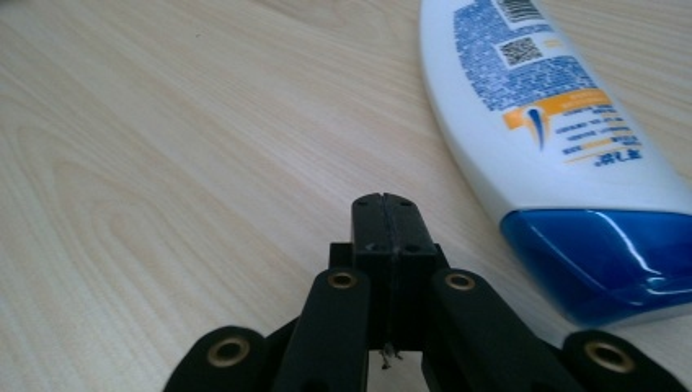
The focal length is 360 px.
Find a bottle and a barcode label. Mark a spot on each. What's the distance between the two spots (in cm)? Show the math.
Bottle: pixel (585, 196), depth: about 10.3 cm
Barcode label: pixel (519, 51), depth: about 13.6 cm
Offset across the image: about 5.6 cm
Depth offset = 13.6 - 10.3 = 3.3 cm
Total distance = sqrt(offset across the image^2 + depth offset^2) = sqrt(5.6^2 + 3.3^2) = 6.5 cm
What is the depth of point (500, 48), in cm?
14.1
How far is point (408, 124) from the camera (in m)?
0.166
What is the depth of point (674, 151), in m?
0.146
